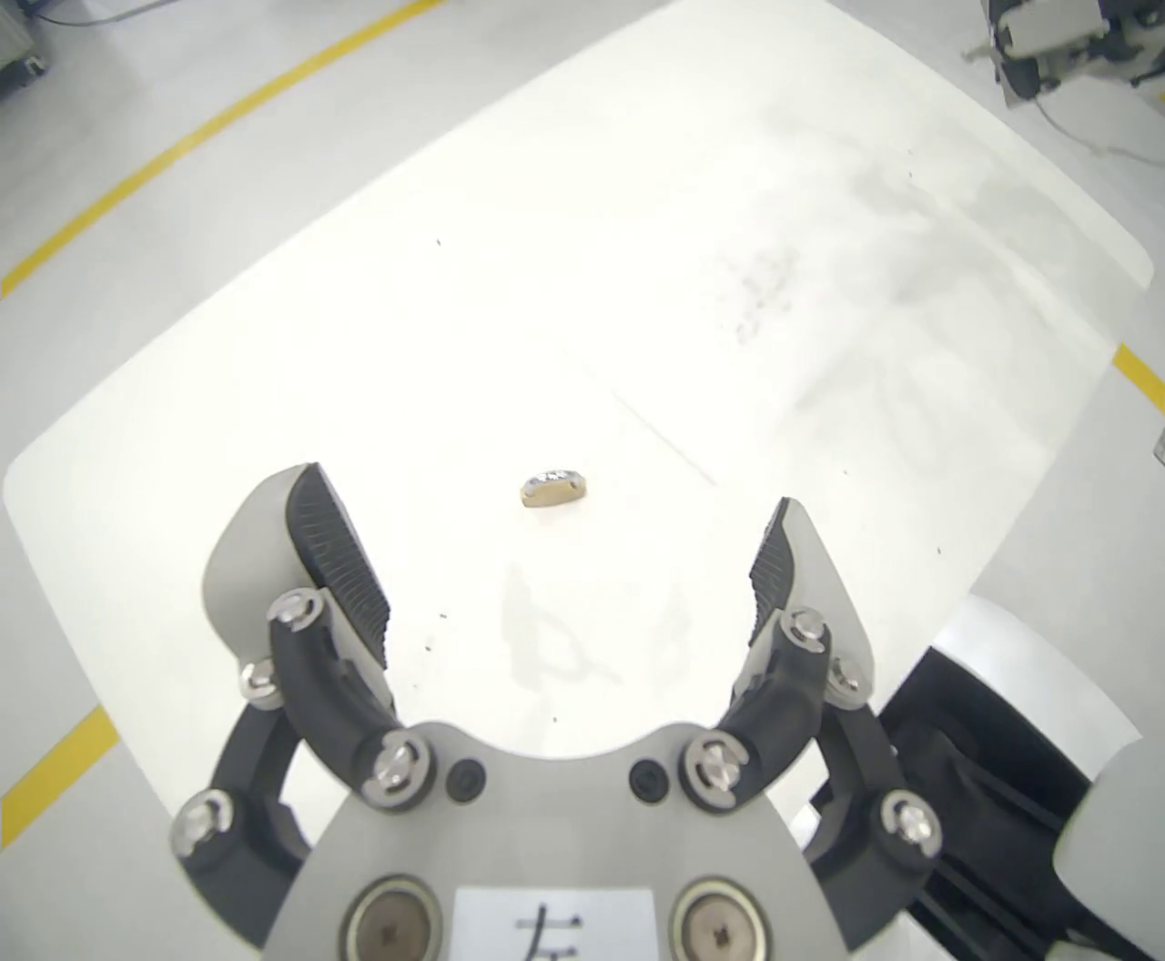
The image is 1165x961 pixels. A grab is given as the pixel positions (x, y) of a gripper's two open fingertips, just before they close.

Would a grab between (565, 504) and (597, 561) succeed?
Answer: No

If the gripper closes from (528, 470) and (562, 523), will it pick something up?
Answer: Yes

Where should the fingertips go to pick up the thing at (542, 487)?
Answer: [[543, 465], [561, 521]]

